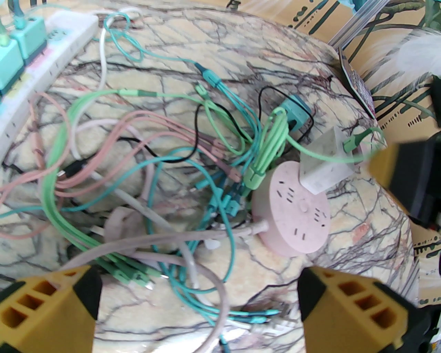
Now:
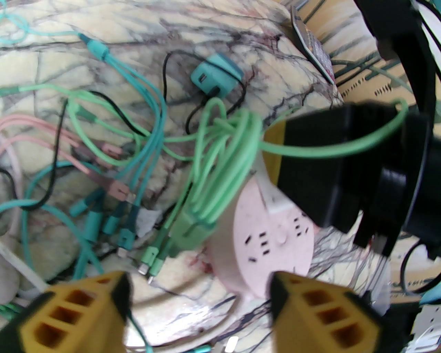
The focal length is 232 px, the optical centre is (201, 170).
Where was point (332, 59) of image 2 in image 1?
[373, 95]
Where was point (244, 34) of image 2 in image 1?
[305, 77]
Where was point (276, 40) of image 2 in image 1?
[329, 81]
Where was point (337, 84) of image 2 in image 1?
[377, 118]
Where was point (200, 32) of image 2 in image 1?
[276, 75]
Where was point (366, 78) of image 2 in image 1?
[400, 112]
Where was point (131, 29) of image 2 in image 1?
[228, 69]
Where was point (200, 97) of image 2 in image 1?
hidden
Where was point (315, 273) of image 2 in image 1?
[358, 270]
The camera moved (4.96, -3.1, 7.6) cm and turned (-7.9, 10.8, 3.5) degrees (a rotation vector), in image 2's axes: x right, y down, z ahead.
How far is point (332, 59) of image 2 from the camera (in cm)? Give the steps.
Same point in image 1: (373, 95)
Lens distortion: too large to triangulate
Estimated depth ≈ 48.8 cm
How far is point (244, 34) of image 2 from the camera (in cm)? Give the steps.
Same point in image 1: (305, 77)
Lens distortion: too large to triangulate
Estimated depth ≈ 30.8 cm
